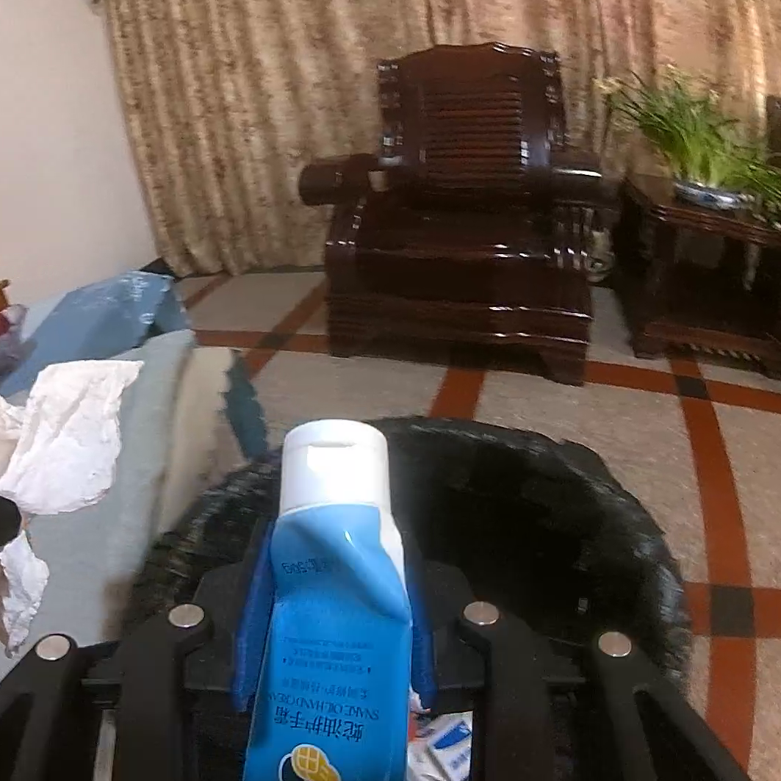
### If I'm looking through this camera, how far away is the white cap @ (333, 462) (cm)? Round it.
Close to 11 centimetres.

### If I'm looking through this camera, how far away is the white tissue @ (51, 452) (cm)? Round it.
Close to 16 centimetres.

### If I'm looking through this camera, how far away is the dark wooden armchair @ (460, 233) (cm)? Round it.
Close to 126 centimetres.

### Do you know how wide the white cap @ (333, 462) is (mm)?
roughly 27 millimetres

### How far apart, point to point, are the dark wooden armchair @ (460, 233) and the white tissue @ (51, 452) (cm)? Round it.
Best guess: 133 centimetres.

